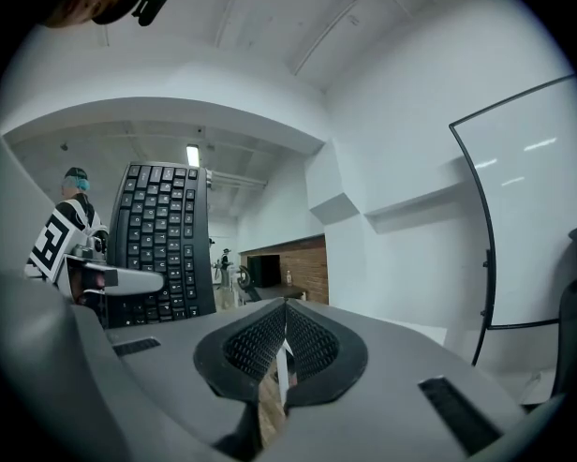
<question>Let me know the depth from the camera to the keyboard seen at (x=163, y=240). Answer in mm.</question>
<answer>~166 mm</answer>
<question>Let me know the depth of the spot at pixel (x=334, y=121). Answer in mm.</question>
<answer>~1195 mm</answer>
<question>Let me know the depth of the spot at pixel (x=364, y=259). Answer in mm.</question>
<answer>~901 mm</answer>
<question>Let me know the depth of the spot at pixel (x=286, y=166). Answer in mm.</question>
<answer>~2192 mm</answer>
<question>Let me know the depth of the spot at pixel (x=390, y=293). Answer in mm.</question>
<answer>~857 mm</answer>
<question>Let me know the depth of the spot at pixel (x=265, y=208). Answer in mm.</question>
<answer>~2937 mm</answer>
